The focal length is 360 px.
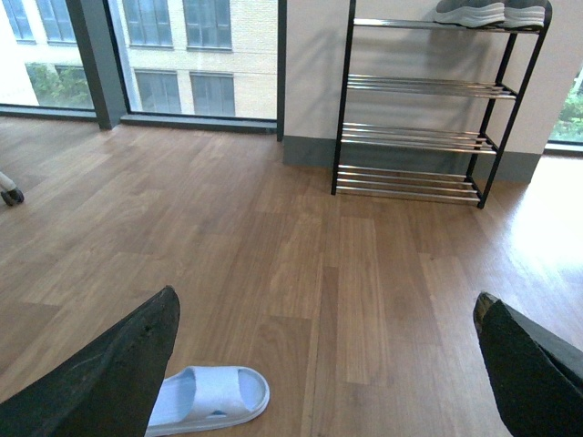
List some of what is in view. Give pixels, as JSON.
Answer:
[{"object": "caster", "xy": [10, 189]}]

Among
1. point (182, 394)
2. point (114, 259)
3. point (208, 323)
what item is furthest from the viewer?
point (114, 259)

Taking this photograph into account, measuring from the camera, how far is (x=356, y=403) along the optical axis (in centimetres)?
61.3

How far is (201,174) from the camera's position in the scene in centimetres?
141.4

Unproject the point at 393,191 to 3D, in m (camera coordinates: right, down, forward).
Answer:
(0.357, -0.111, 1.267)

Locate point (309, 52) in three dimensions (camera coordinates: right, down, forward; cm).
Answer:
(5.8, -55.7, 117.6)

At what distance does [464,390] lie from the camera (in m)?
0.634

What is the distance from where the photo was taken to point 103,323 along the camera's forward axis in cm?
75.7

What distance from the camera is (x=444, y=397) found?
2.043 ft

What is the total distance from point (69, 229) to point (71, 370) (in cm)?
117.6

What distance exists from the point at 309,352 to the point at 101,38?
1.777 metres

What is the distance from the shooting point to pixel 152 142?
1.733m

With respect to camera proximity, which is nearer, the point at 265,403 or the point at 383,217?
the point at 265,403

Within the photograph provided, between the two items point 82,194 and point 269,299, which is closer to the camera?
point 269,299

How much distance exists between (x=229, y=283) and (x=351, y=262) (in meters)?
0.312

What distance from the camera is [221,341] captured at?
721mm

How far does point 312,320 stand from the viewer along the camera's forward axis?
767 mm

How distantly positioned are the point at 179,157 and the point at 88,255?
71.9cm
